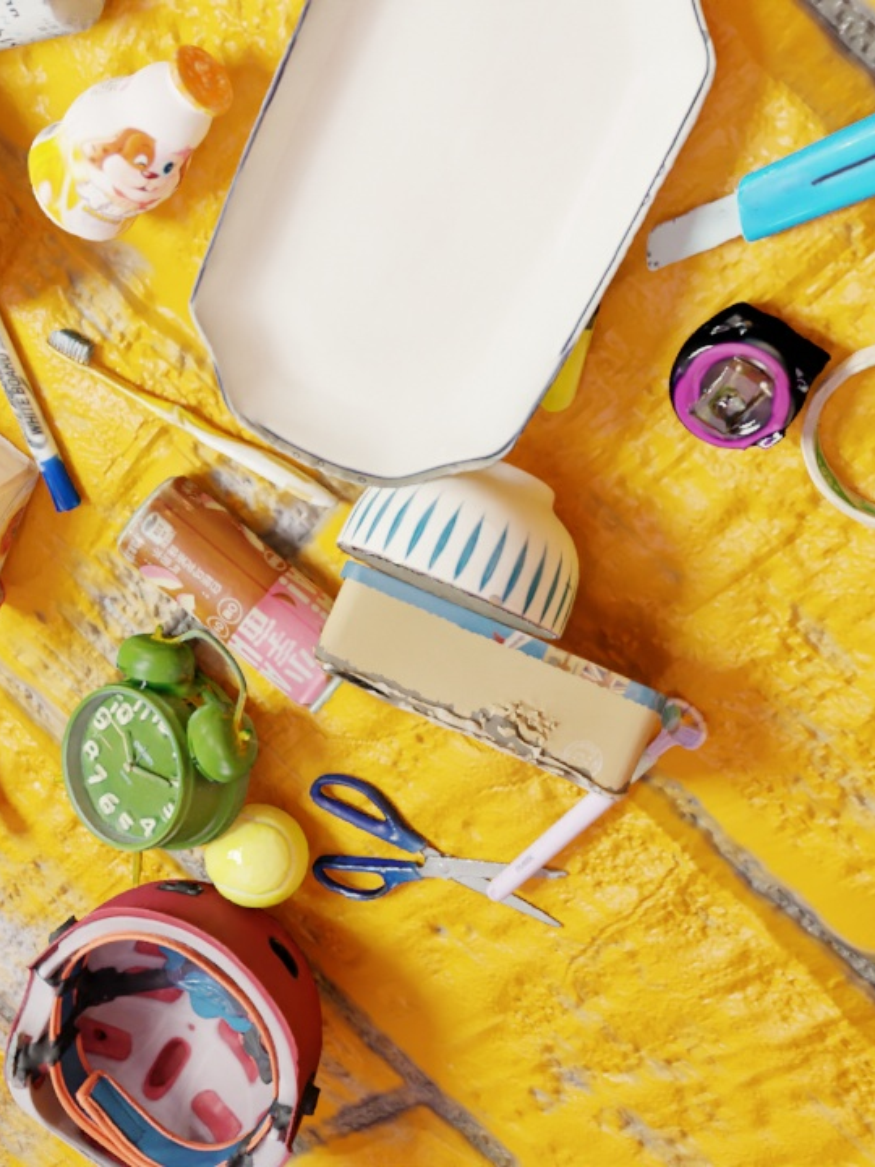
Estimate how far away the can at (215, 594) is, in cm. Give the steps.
Opposite edges: (131, 516), (336, 687)
Physical size ≈ 14.9 cm
Apparent size = sqrt((336 - 131)^2 + (687 - 516)^2) = 267 px
Focal length ≈ 1490 px
Depth = focal length * physical size / apparent size = 1490 * 14.9 / 267 = 83.1 cm
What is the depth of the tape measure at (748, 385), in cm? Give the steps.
Opposite edges: (777, 317), (706, 442)
Physical size ≈ 6.2 cm
Apparent size = sqrt((777 - 706)^2 + (442 - 317)^2) = 144 px
Depth = focal length * physical size / apparent size = 1490 * 6.2 / 144 = 64.2 cm
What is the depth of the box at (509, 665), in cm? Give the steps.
Opposite edges: (332, 612), (647, 752)
Physical size ≈ 17.3 cm
Apparent size = sqrt((647 - 332)^2 + (752 - 612)^2) = 345 px
Depth = focal length * physical size / apparent size = 1490 * 17.3 / 345 = 74.7 cm
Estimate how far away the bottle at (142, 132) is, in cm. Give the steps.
Opposite edges: (49, 219), (217, 60)
Physical size ≈ 11.0 cm
Apparent size = sqrt((217 - 49)^2 + (219 - 60)^2) = 231 px
Depth = focal length * physical size / apparent size = 1490 * 11.0 / 231 = 71.0 cm
